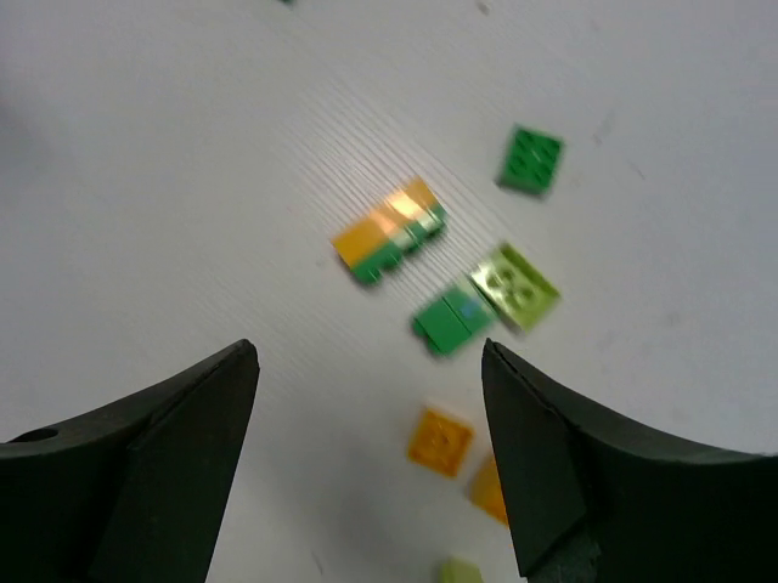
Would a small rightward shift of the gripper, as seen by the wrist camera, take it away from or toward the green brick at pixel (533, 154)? toward
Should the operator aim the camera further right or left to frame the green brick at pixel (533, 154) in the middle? right
